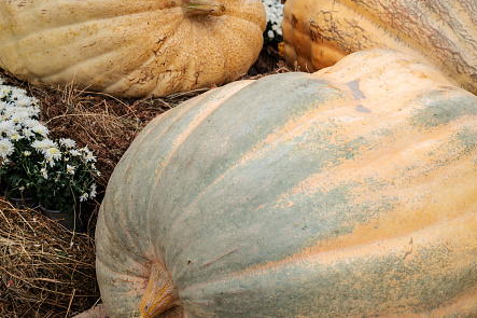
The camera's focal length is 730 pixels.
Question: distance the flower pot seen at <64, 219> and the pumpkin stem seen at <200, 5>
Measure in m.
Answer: Somewhere around 0.746 metres.

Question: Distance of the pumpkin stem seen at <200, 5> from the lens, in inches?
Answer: Somewhere near 86.9 inches.

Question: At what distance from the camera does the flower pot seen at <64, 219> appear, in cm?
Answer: Close to 193.2 centimetres.

